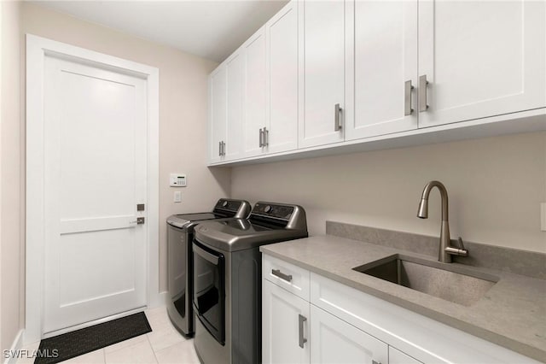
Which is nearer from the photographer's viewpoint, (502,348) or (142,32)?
(502,348)

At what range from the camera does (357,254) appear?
1.31 m

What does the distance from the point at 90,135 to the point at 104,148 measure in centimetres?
15

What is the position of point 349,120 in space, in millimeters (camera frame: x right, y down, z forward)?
(390, -316, 1270)

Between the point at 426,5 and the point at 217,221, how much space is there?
178cm

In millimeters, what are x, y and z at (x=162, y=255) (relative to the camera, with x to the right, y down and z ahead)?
(-1114, 744, 2504)

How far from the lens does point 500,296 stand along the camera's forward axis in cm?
82

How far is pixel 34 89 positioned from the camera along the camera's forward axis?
193 centimetres

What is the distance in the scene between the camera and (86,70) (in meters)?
2.19

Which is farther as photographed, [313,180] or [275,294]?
[313,180]

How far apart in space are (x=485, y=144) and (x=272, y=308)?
131 centimetres

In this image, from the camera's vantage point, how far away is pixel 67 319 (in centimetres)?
209

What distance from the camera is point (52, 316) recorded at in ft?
6.68

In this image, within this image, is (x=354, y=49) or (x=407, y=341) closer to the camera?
(x=407, y=341)

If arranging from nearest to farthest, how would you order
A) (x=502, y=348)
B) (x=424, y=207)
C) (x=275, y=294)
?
1. (x=502, y=348)
2. (x=424, y=207)
3. (x=275, y=294)

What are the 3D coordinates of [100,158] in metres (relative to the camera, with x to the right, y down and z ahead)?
(-1.56, -0.21, 2.24)

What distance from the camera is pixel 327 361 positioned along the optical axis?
1049 millimetres

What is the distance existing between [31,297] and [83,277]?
13.2 inches

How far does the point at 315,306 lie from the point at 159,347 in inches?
58.0

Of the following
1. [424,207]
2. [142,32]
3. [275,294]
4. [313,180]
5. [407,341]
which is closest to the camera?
[407,341]

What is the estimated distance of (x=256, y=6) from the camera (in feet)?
6.28

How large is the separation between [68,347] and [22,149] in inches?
60.4

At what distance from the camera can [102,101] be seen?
2.26m
